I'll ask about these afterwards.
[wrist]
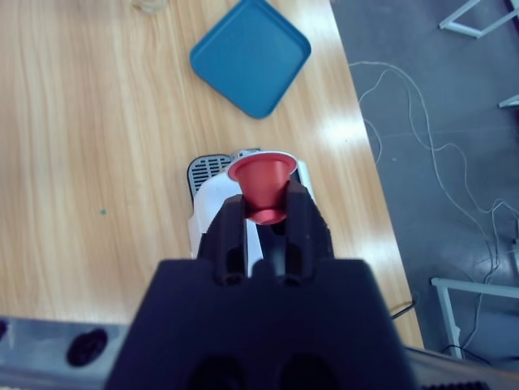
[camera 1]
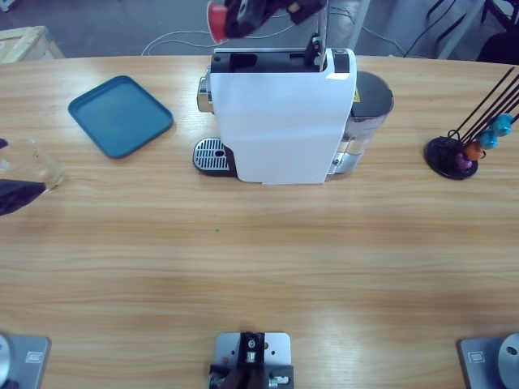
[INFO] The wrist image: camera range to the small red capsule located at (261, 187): 0.12 m
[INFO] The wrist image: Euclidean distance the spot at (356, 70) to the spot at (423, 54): 0.82 m
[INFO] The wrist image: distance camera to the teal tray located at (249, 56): 0.46 m
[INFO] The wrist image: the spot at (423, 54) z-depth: 1.99 m
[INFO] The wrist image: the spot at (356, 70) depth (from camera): 1.67 m
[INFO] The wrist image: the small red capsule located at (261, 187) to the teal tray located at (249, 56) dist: 0.44 m
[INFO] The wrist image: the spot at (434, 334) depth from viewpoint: 1.54 m
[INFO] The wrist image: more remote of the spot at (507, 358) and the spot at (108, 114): the spot at (507, 358)
